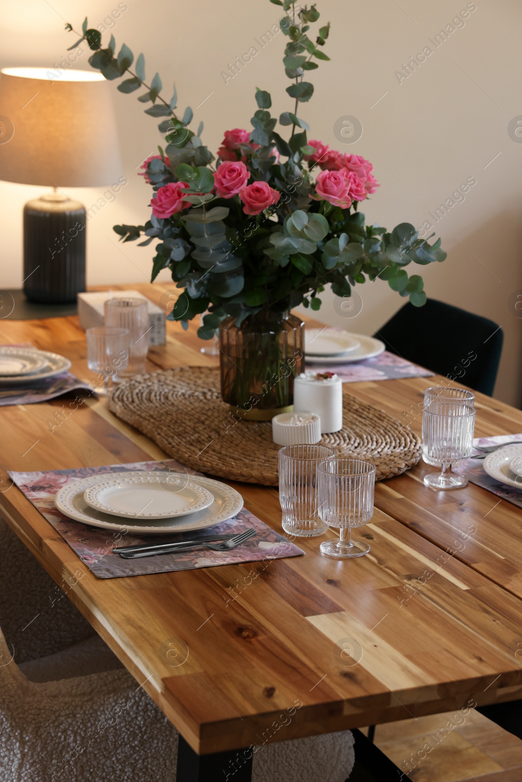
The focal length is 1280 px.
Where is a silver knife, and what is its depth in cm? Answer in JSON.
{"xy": [171, 545], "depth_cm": 176.1}
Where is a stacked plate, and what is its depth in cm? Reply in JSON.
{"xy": [148, 501], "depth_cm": 188.3}
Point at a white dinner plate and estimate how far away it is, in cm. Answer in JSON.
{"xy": [160, 526], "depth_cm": 179.6}
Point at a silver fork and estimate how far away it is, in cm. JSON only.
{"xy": [212, 546], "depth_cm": 177.6}
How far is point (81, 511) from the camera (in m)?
1.84
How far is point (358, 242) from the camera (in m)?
2.13
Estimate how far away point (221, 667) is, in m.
1.50
